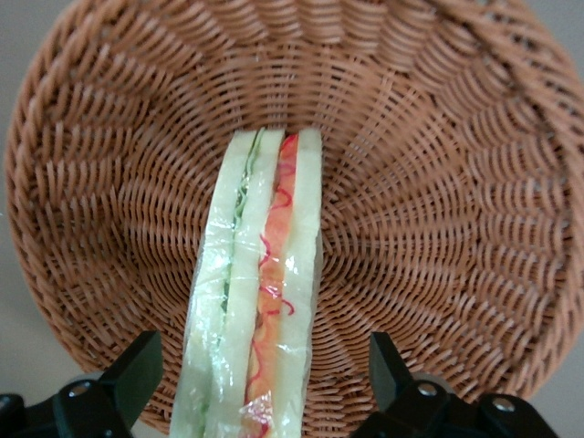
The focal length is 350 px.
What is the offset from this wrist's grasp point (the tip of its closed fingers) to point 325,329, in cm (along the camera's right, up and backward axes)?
(3.3, -2.0, -7.8)

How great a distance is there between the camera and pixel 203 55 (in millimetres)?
184

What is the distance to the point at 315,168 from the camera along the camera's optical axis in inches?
6.60

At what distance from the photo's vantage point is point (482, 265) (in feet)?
0.680

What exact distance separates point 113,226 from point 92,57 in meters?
0.106

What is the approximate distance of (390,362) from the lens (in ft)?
0.393

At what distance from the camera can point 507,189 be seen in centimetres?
17.6

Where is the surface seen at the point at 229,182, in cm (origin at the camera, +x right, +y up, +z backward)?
(-3.1, 1.9, -16.8)

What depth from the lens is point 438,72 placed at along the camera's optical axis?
16.4 centimetres

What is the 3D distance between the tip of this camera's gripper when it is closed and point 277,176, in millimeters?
75

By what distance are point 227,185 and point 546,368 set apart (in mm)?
182

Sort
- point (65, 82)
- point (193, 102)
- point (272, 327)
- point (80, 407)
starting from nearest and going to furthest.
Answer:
point (80, 407)
point (272, 327)
point (65, 82)
point (193, 102)

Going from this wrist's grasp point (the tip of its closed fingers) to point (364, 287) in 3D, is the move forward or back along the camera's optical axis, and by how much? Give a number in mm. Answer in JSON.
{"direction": "forward", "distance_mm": 59}

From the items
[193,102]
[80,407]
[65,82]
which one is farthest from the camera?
[193,102]

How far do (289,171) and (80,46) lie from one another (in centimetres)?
10.6

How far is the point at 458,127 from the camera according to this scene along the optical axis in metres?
0.184

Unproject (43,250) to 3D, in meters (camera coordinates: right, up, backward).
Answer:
(-0.142, -0.015, -0.198)

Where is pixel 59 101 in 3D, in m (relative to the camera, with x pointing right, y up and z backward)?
(-0.112, 0.058, -0.167)

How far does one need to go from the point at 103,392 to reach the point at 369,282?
15.6 cm

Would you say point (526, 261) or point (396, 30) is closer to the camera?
point (396, 30)

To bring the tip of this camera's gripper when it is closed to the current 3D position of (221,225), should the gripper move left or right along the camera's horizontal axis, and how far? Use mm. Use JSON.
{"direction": "left", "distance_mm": 21}

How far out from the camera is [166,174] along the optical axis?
8.34 inches

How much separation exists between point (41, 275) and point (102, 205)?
0.051 m

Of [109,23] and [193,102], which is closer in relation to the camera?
[109,23]

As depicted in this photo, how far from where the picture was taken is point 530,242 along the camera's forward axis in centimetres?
17.6

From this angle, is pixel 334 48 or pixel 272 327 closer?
pixel 272 327

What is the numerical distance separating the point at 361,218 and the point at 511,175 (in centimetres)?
7.8
